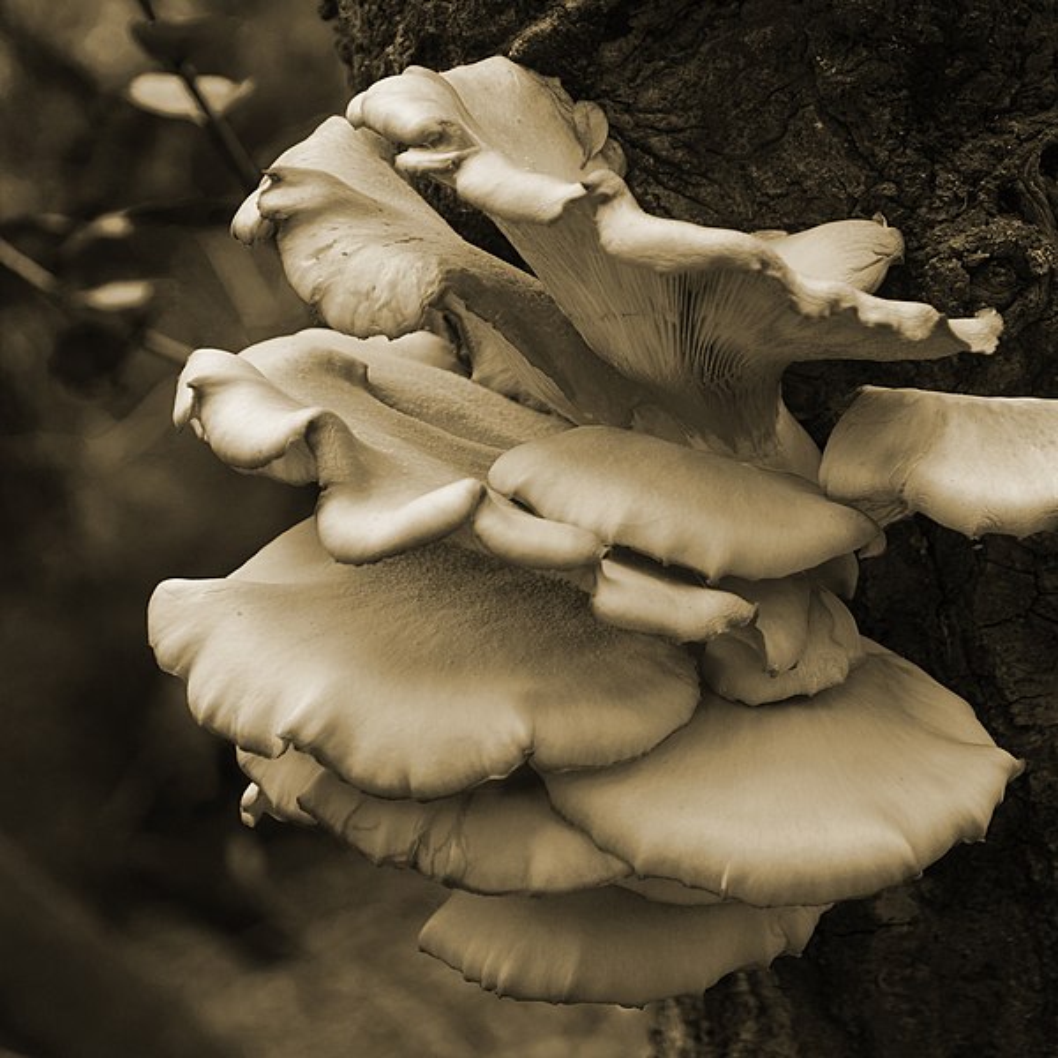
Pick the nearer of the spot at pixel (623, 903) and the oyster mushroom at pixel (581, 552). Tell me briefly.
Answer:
The oyster mushroom at pixel (581, 552).
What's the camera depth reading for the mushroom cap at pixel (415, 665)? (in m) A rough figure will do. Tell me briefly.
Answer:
0.52 m from the camera.
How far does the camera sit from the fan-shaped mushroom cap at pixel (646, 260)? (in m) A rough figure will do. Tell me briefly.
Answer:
Approximately 0.47 m.
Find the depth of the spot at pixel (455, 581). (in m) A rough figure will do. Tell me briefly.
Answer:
That's 0.55 m.
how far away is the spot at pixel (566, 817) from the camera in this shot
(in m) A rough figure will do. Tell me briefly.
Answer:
0.52 m, roughly.
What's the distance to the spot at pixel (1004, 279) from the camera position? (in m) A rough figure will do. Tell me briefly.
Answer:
Around 0.60 m.
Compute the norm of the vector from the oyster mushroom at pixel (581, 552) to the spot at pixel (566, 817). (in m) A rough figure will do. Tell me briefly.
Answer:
Looks like 0.08 m.
